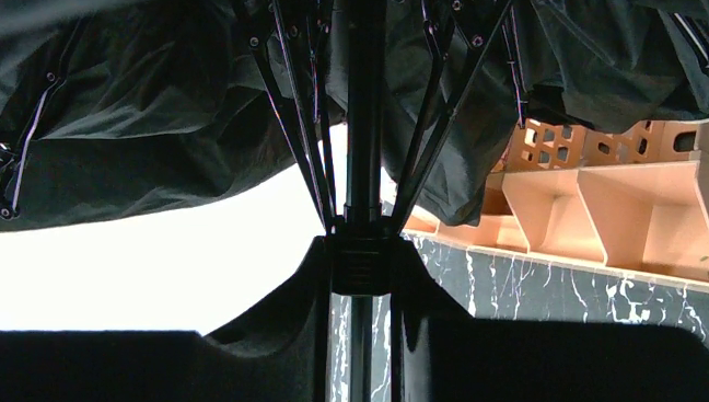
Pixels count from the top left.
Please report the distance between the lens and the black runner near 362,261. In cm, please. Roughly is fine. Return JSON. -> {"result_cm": 13}
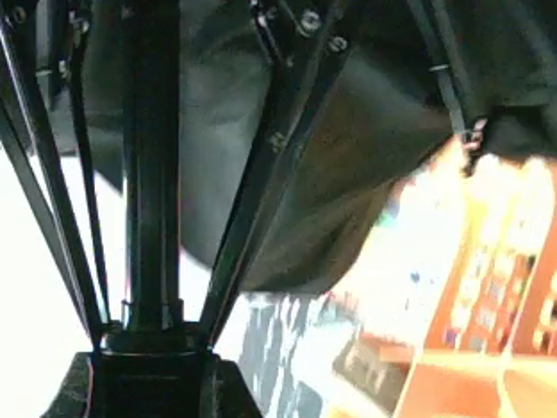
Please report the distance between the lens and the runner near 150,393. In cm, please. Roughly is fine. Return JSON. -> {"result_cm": 12}
